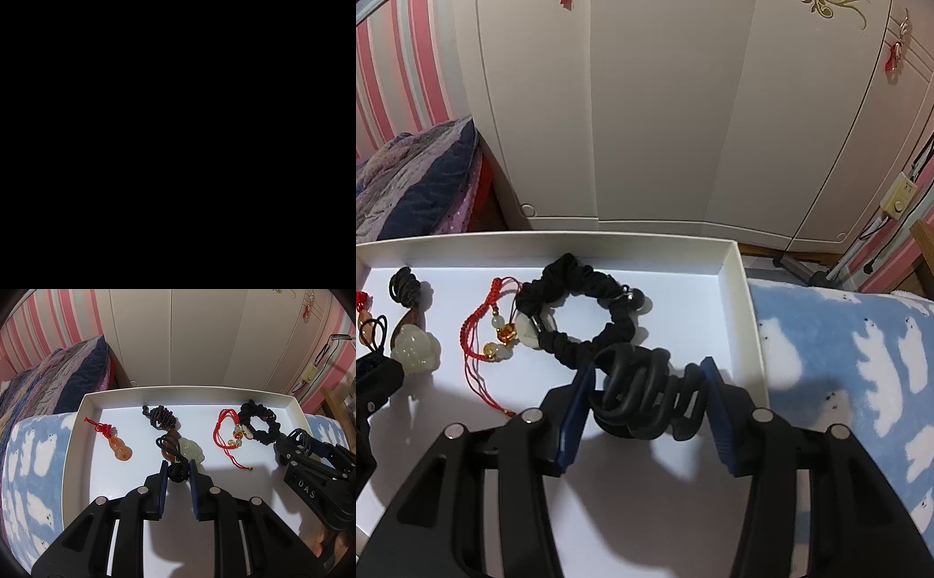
[INFO] farther item, the white wardrobe at x=189, y=334 vs the orange gourd pendant at x=119, y=448: white wardrobe
[INFO] extra depth of the black scrunchie at x=265, y=427 over the white tray at x=89, y=400 (inches): 1.0
[INFO] lens-to-spot at x=125, y=355 distance (inches): 28.6
[INFO] closer: the pale jade pendant at x=191, y=450 or the spot at x=155, y=316: pale jade pendant at x=191, y=450
[INFO] the spot at x=272, y=442 distance from viewpoint (inches): 6.3
[INFO] the spot at x=184, y=447 vs the spot at x=234, y=398 nearer camera: spot at x=184, y=447
[INFO] the spot at x=89, y=435 z-depth (inches): 5.8
